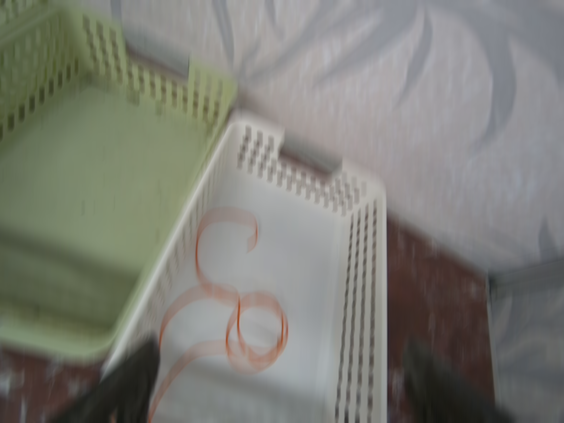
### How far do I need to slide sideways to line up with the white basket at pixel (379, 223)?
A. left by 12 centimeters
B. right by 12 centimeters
B

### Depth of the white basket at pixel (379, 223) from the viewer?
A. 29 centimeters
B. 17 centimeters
A

